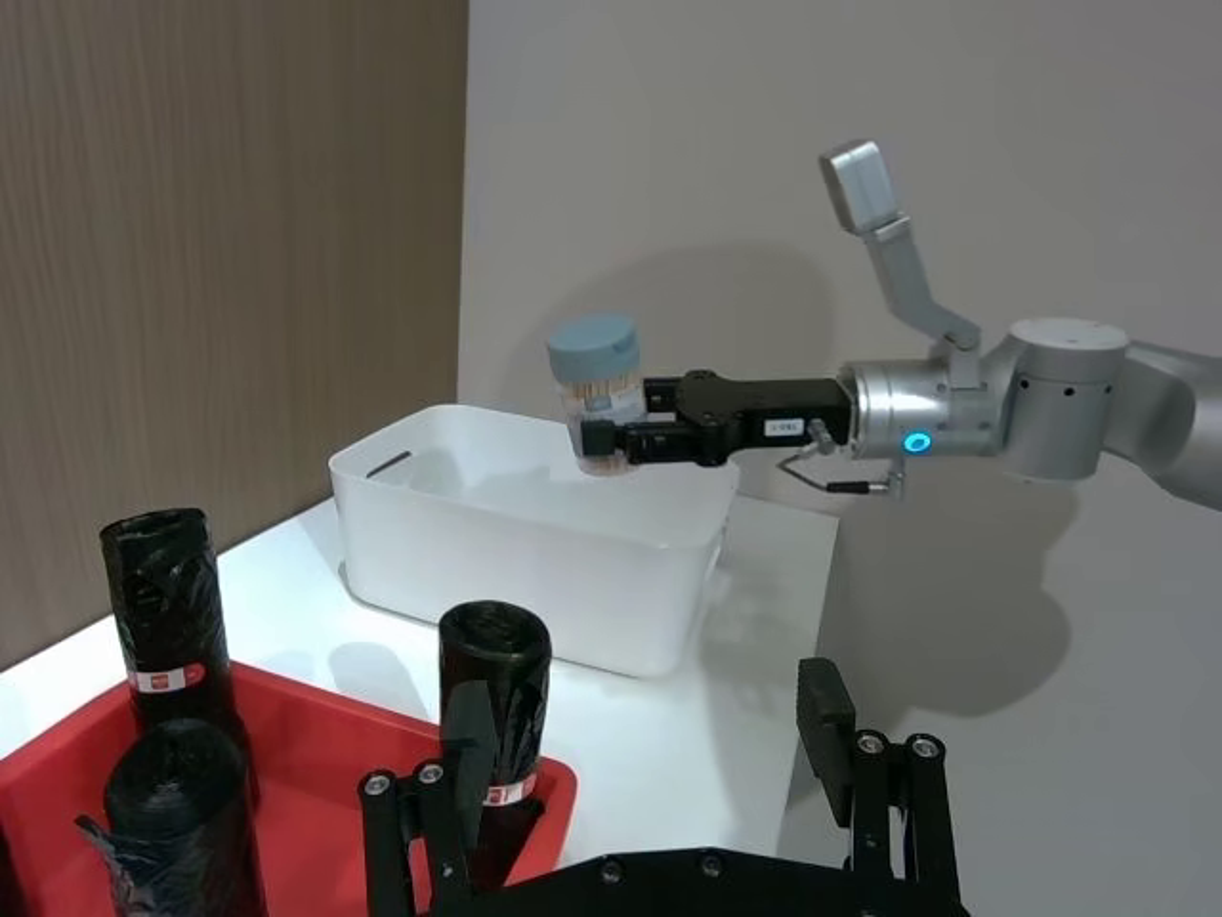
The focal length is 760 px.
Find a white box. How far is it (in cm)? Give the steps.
Pixel: (443, 549)
Endpoints: (333, 486), (706, 576)
Apparent span = sqrt((706 - 333)^2 + (576 - 486)^2) = 384 px
True span: about 27.7 cm
Distance from the camera = focal length * true span / apparent span = 760 * 27.7 / 384 = 54.8 cm
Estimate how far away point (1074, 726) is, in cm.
80.4
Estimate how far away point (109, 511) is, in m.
0.533
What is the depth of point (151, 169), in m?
0.506
